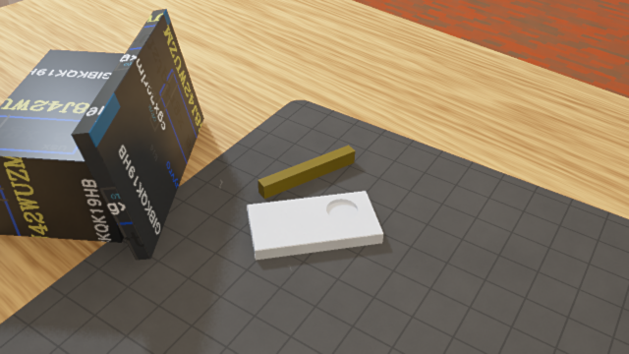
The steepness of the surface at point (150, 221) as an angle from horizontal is 79 deg.
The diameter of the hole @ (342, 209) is 1 inch.
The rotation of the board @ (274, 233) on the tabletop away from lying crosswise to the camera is 12 deg.
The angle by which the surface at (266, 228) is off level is 0 deg.
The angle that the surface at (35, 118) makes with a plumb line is 90 deg.
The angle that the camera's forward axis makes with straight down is 51 deg.
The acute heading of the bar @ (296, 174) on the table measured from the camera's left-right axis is 34 deg.
